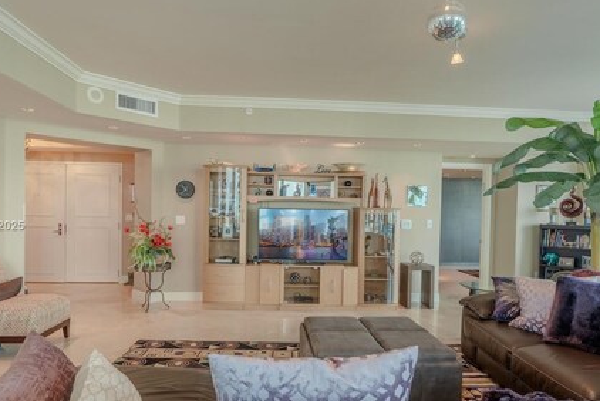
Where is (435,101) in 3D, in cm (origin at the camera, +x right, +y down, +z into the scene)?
(169, -121, 547)

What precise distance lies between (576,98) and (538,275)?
8.32 ft

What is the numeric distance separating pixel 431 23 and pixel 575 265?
517 centimetres

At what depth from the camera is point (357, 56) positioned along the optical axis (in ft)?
13.0

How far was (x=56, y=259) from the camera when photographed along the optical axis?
7321 mm

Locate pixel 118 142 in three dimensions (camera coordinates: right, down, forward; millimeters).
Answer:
(-2394, -746, 5746)

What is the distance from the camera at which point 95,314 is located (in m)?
5.22

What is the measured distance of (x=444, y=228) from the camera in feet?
35.6

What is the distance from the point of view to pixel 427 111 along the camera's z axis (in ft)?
18.6

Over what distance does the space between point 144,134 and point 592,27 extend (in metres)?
4.84

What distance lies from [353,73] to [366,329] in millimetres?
2535

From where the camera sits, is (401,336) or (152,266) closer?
(401,336)

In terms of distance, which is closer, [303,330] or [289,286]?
[303,330]

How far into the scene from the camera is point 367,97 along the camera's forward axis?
530cm

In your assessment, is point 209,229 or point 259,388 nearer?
point 259,388

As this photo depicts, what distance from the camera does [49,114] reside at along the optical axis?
4.63 m

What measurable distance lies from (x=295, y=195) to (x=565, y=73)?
3478 millimetres

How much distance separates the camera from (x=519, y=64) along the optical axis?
13.5ft

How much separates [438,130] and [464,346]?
2940 mm

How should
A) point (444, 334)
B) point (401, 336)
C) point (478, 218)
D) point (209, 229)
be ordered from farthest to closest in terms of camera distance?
point (478, 218)
point (209, 229)
point (444, 334)
point (401, 336)

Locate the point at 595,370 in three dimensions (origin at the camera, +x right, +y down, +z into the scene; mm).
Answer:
(1617, 935, 2321)

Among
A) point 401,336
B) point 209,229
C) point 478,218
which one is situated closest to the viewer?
point 401,336

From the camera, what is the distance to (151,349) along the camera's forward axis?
3938mm
